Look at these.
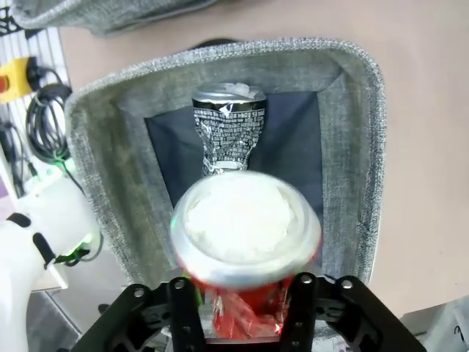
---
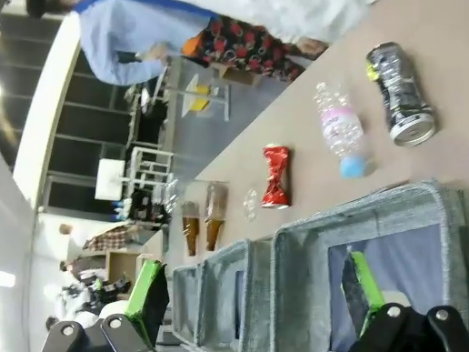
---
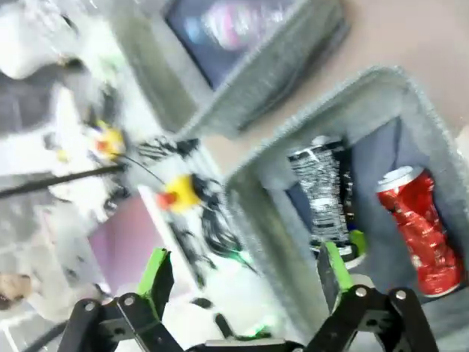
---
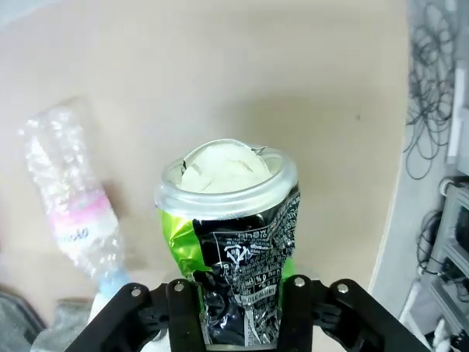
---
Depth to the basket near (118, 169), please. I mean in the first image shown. about 234 millimetres
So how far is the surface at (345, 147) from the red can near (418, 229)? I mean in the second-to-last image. about 112 millimetres
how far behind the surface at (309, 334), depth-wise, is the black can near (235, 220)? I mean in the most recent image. about 24 millimetres
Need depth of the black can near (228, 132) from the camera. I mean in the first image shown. about 189 millimetres
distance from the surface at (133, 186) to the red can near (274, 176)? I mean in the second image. about 4896 millimetres
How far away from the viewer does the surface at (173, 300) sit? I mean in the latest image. about 93 millimetres
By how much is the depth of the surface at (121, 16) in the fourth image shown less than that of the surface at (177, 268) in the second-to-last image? 520 millimetres
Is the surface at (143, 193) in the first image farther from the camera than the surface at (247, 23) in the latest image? yes
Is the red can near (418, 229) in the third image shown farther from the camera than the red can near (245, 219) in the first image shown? yes
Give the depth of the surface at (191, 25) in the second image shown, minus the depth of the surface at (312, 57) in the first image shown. 1316 millimetres
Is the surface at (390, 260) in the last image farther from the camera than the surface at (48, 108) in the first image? yes
